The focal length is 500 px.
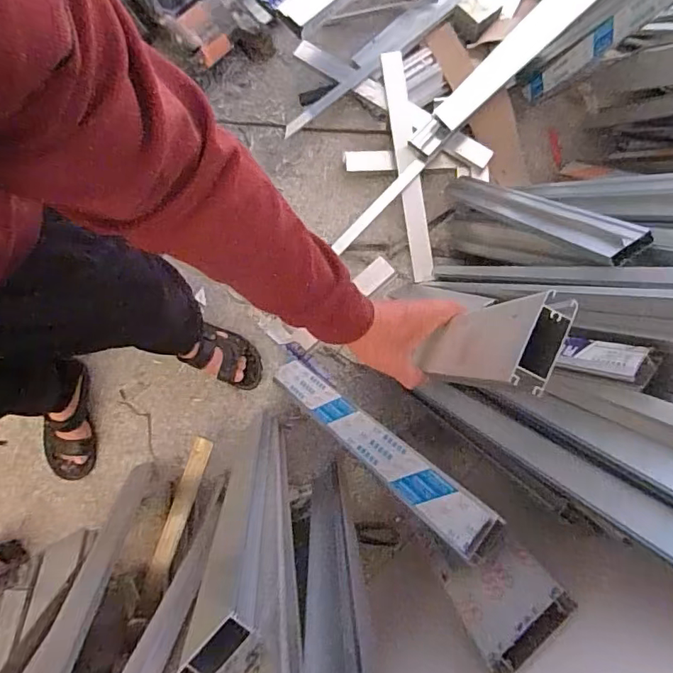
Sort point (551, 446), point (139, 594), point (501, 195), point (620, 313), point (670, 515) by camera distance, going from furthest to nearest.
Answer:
point (139, 594) > point (501, 195) > point (551, 446) > point (620, 313) > point (670, 515)

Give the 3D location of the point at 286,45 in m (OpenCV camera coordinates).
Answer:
(-0.127, -0.753, 1.263)

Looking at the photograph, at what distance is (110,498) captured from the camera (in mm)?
1222

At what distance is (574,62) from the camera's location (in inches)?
41.28

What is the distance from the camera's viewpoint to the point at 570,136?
48.72 inches

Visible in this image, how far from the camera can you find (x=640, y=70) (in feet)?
3.472

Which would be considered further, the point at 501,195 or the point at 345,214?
the point at 345,214

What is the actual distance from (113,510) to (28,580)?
23.6 centimetres

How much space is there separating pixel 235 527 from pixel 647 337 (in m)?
0.961

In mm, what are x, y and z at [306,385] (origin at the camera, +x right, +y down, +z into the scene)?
(-60, 102, 1106)

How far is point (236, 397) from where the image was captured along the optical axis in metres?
1.226

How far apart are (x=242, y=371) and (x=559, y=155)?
96.2cm

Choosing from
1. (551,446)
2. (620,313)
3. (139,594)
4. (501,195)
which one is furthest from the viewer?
(139,594)

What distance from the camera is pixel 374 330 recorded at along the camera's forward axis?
501 millimetres

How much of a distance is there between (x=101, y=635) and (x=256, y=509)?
385mm

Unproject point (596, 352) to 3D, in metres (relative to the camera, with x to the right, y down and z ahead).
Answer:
(0.300, 0.017, 0.559)

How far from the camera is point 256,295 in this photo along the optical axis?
1.506 ft

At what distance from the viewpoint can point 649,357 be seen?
1.681ft

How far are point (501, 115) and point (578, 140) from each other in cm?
22.7

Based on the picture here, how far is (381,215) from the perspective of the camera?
121.2 centimetres

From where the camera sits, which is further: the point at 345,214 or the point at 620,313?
the point at 345,214

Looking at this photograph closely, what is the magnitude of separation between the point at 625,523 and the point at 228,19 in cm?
112.5
